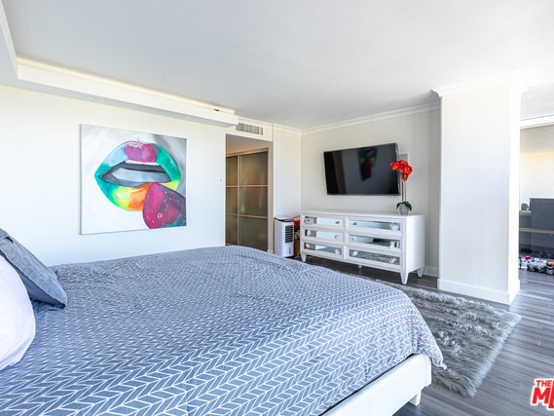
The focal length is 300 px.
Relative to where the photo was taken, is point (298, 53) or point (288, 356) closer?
point (288, 356)

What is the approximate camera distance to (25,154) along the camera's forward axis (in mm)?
3005

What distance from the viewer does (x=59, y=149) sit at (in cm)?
320

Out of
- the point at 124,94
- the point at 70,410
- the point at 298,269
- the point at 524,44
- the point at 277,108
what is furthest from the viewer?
the point at 277,108

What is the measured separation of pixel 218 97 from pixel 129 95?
1095 millimetres

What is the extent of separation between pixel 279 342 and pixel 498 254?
3.27 metres

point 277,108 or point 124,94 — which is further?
point 277,108

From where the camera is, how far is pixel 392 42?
2538 millimetres

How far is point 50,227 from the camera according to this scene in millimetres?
3160

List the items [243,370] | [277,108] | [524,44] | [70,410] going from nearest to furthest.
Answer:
[70,410] → [243,370] → [524,44] → [277,108]

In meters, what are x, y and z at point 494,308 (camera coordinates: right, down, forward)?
(2.22, 1.03, 3.09)

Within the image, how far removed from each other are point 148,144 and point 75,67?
1099 millimetres

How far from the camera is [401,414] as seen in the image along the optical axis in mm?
1651

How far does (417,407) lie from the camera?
1.70m

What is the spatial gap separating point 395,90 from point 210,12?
98.8 inches

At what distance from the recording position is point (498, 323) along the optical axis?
2.70 metres

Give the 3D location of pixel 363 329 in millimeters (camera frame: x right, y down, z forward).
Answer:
(397, 559, 1378)

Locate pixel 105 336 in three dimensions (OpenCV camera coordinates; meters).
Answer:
(-0.63, 0.47, 1.08)

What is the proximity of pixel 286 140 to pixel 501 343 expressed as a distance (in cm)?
441

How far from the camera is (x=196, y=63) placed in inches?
115

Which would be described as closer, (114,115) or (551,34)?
(551,34)

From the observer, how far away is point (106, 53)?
2.69m

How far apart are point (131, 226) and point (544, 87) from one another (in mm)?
5223
